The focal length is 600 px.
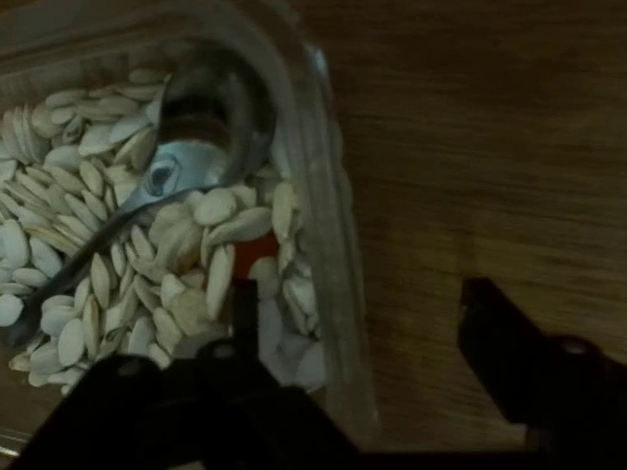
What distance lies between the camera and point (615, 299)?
186 mm

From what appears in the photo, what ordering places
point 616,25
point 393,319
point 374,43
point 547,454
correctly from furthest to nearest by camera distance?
1. point 393,319
2. point 374,43
3. point 616,25
4. point 547,454

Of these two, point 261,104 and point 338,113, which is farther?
point 338,113

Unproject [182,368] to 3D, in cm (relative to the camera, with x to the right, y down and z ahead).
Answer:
(-2.7, 2.8, 12.2)

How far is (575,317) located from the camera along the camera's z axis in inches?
7.56

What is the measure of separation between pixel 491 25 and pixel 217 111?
7.8cm

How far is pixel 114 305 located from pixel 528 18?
0.489 feet

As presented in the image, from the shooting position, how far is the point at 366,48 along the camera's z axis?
18.3 centimetres

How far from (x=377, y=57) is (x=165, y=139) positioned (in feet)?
0.22

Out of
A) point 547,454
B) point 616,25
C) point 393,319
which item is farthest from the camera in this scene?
point 393,319

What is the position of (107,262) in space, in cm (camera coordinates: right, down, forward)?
(-6.8, 0.9, 19.2)

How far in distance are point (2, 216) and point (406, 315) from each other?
0.15m

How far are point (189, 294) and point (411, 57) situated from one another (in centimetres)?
9.5

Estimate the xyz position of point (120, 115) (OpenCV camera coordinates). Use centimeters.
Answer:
(-5.9, -3.7, 17.9)

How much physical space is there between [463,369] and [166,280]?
0.11 meters

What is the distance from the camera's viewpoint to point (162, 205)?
176 mm

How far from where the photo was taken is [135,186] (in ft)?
0.59

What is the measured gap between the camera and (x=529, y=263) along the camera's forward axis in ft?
0.63

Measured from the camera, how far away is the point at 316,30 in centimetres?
18.5

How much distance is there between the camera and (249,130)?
16.2 cm

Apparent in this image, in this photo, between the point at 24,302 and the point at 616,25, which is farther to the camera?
the point at 24,302

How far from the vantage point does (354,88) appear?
188 mm

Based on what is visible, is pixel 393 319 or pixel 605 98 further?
pixel 393 319
